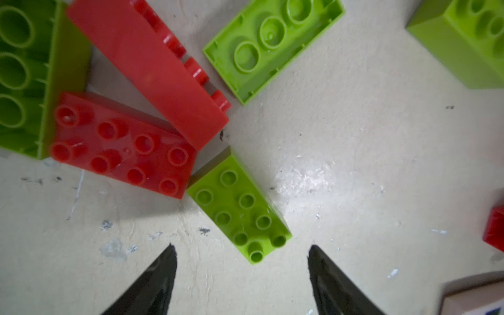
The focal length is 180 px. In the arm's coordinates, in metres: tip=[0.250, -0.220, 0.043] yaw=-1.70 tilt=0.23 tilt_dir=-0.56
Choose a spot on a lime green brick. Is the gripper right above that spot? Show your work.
Lime green brick: pixel (224, 190)
Where the gripper would land: (239, 239)
Offset right in the image ≈ -0.008 m
Offset up in the image ≈ 0.028 m
Image right, in the arm's axes = (cos(yaw), sin(yaw)) = (cos(-1.70), sin(-1.70)) = (-0.129, -0.992)
Image up, in the arm's axes = (-sin(yaw), cos(yaw)) = (0.992, -0.129)
Move = offset right · image right + offset up · image up = -0.008 · (-0.129, -0.992) + 0.028 · (0.992, -0.129) = (0.029, 0.004) m
Goal = tip + move = (0.250, -0.220) + (0.029, 0.004) = (0.279, -0.216) m
Length of the move = √(0.029² + 0.004²) = 0.029 m
Lined up (within 0.02 m)? 0.029 ≥ 0.02, so no
